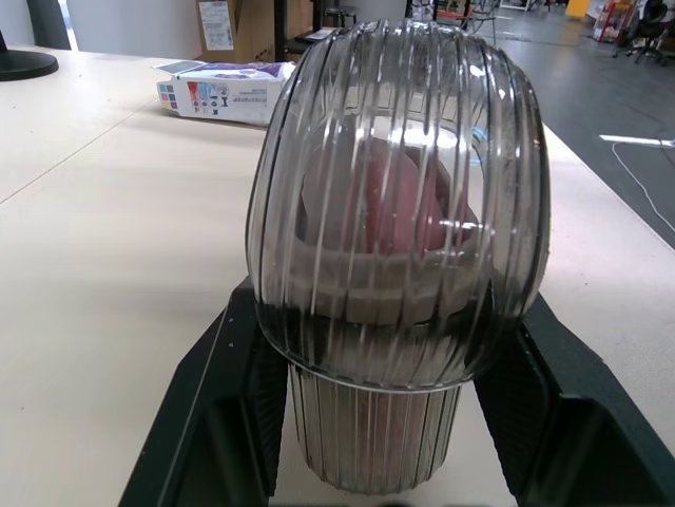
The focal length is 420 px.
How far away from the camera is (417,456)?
0.315 ft

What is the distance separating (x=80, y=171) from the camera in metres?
0.268

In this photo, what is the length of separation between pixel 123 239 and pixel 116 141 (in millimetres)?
140

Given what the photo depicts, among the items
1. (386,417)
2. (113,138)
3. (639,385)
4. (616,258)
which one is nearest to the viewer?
(386,417)

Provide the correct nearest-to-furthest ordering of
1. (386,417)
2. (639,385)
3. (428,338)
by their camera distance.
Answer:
(428,338)
(386,417)
(639,385)

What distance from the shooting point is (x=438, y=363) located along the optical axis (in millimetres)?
65

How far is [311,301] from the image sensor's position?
0.063m

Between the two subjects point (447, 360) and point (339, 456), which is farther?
point (339, 456)

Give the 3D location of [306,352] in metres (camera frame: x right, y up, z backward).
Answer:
(-0.005, -0.016, -0.067)

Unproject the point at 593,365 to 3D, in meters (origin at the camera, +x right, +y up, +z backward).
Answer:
(0.039, -0.017, -0.063)

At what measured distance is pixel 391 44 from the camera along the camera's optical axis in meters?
0.070

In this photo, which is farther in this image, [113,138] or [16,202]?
[113,138]

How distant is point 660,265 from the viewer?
0.717 ft

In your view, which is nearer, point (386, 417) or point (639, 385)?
point (386, 417)

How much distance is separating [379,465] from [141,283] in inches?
5.26

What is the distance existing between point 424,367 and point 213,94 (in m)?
0.326

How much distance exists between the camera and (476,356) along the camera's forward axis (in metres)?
0.065

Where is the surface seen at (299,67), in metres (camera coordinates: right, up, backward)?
(-0.007, 0.033, -0.073)

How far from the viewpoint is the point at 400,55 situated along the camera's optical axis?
0.069 meters

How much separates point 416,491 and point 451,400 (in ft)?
0.108

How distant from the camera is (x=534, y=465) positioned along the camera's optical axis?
6.5 centimetres

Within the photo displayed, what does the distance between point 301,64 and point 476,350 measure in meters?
0.057

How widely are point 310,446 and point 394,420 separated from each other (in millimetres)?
28
